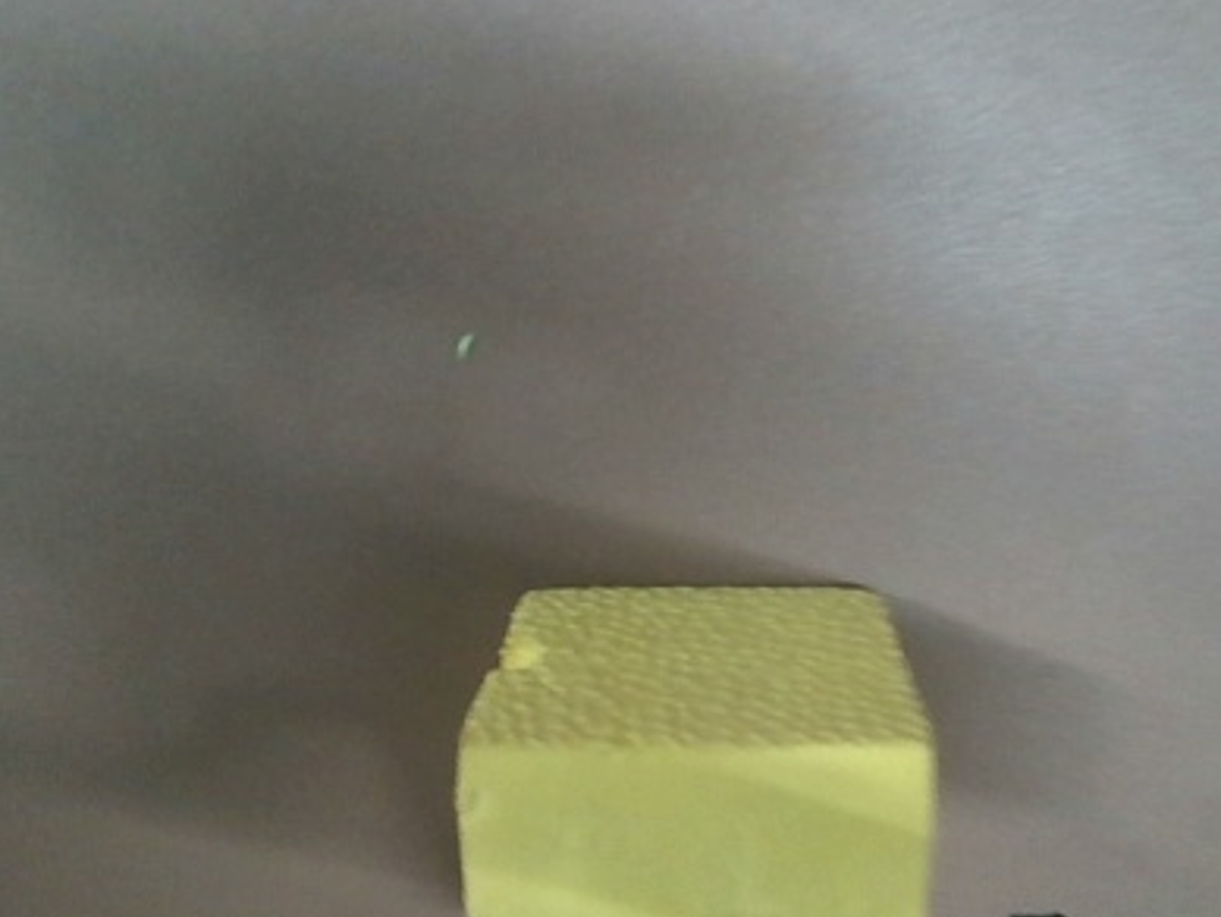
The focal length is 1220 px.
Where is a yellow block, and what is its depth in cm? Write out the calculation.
Position in the image: (695, 761)
Edge pixels: (466, 873), (927, 873)
Span in pixels = 927 - 466 = 461 px
Physical span ≈ 5.7 cm
Depth = focal length × physical span / span in pixels = 1220 × 5.7 / 461 = 15.1 cm
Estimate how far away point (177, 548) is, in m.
0.20
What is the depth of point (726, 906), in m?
0.15
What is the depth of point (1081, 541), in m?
0.20
